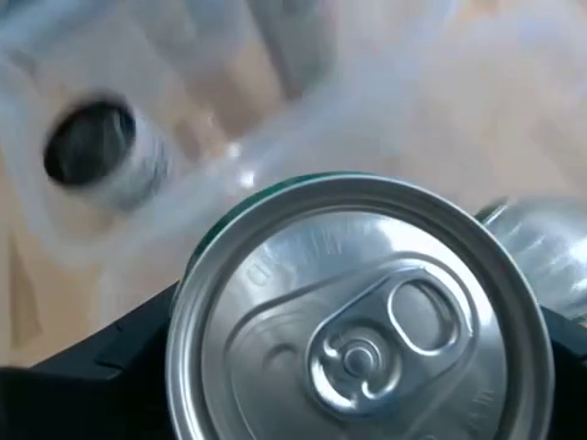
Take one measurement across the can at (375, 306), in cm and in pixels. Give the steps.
Real size ≈ 6.4 cm
Edges: (174, 306), (536, 306)
Size in pixels = 536 - 174 = 362 px
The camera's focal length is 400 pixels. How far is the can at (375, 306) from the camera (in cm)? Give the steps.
Depth = focal length · real size / size in pixels = 400 · 6.4 / 362 = 7.1 cm
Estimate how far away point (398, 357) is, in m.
0.073
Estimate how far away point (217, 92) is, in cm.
41.4
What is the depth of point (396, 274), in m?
0.075
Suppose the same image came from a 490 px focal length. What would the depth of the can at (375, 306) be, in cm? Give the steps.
Depth = focal length · real size / size in pixels = 490 · 6.4 / 362 = 8.7 cm
